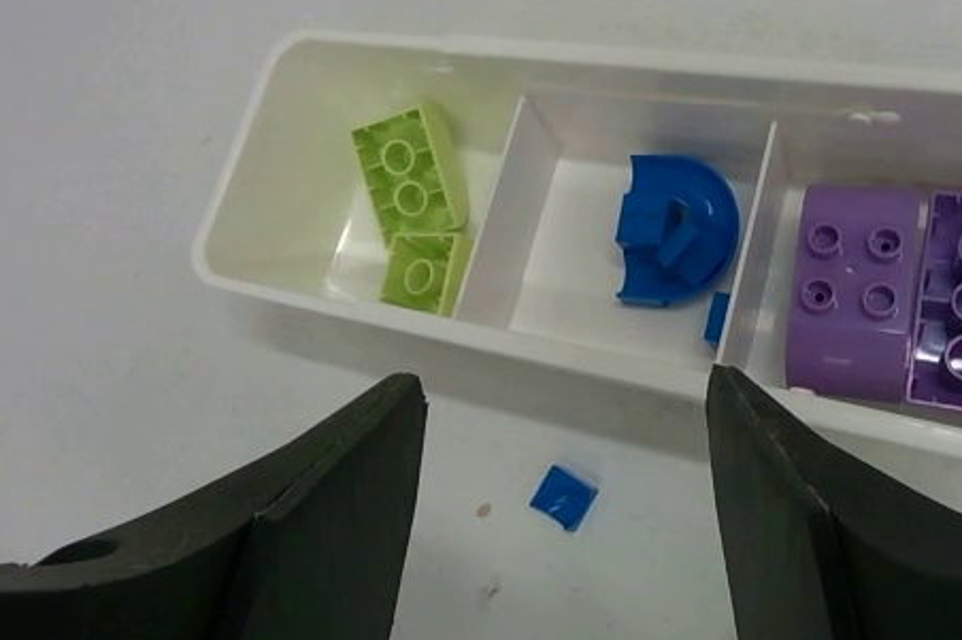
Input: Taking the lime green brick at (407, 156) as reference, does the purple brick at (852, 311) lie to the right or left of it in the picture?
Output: right
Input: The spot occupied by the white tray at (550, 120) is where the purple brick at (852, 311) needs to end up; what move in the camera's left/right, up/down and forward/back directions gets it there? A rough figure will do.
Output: left: 3 inches / up: 3 inches / forward: 3 inches
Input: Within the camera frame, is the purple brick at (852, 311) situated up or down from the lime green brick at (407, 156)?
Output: down
